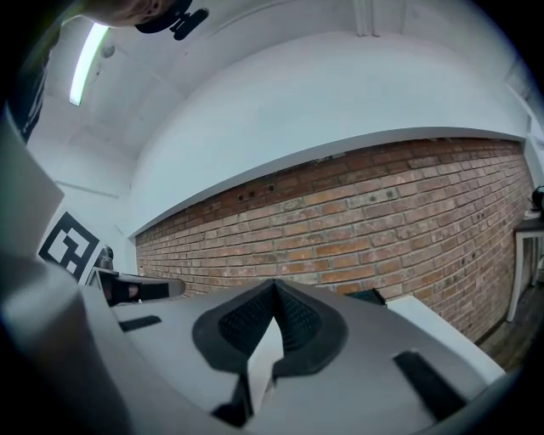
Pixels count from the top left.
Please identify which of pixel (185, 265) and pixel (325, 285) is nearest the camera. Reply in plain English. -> Comparing pixel (185, 265) with pixel (325, 285), the nearer to the camera is pixel (325, 285).
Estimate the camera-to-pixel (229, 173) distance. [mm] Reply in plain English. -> Pixel (229, 173) sits 597 millimeters from the camera.
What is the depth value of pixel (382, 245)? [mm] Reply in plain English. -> The z-distance from the camera to pixel (382, 245) is 440 millimeters.
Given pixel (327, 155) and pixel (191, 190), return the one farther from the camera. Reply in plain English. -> Looking at pixel (327, 155) and pixel (191, 190), the one further back is pixel (191, 190).
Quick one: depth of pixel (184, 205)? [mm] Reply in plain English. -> Relative to the camera, pixel (184, 205) sits at a depth of 793 millimeters.
